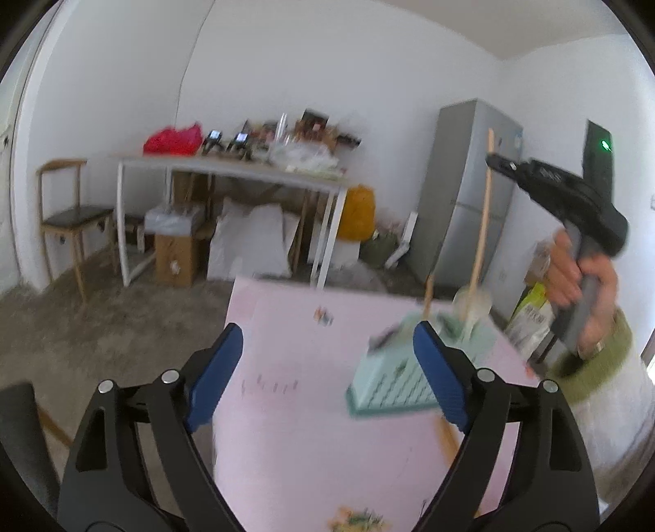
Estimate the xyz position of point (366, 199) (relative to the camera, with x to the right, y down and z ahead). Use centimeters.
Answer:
(28.8, -47.1, 190.3)

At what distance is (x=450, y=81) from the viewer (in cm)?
178.5

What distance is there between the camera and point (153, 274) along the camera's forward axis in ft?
4.10

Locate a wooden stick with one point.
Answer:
(428,295)

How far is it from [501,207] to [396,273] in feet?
3.62

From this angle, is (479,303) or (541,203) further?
(479,303)

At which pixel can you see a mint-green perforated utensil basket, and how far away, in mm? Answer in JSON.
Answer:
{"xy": [393, 377], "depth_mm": 266}

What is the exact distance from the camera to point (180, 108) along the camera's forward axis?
1.76 meters

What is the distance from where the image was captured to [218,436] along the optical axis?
0.23m

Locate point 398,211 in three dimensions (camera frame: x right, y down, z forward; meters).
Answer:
(0.646, -0.455, 2.239)

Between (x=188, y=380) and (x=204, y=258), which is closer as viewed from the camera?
(x=188, y=380)

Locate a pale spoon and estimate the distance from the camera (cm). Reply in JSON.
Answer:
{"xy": [473, 303], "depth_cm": 28.7}

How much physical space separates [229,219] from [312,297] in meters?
0.95

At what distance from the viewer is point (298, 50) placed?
165.3 centimetres

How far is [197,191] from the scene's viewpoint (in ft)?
5.45

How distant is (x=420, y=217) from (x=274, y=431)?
2.19 metres

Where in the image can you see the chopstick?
[484,213]

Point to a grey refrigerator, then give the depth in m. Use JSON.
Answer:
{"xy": [471, 197], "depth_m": 1.664}

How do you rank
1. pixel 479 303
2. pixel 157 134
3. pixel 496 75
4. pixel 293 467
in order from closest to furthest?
pixel 293 467
pixel 479 303
pixel 157 134
pixel 496 75

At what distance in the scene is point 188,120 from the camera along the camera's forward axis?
1808 millimetres

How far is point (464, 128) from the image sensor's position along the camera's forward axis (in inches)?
61.31

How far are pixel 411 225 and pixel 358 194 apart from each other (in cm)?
59.2
